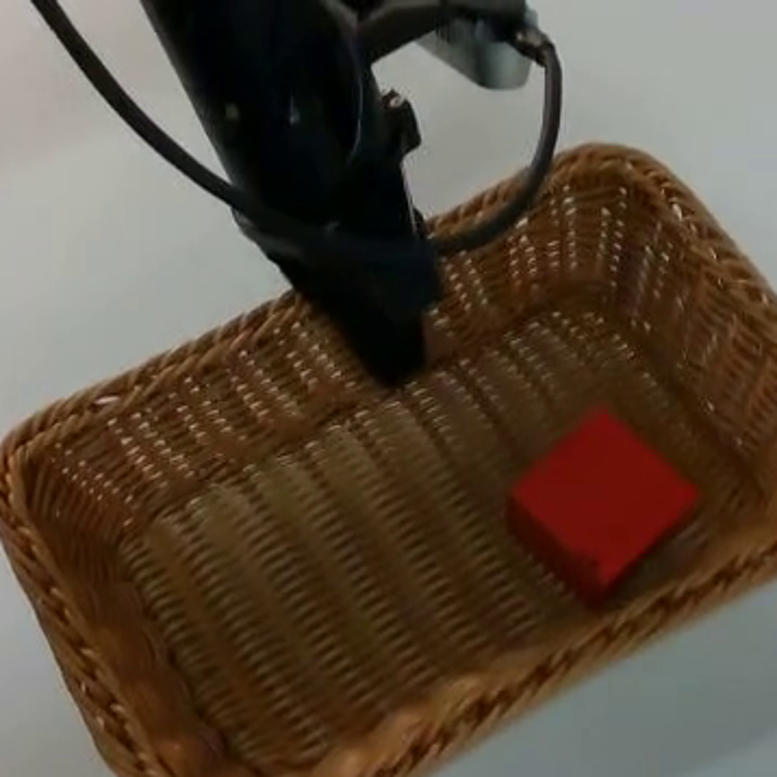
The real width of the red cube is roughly 6 centimeters.
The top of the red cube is 7 centimeters above the table.
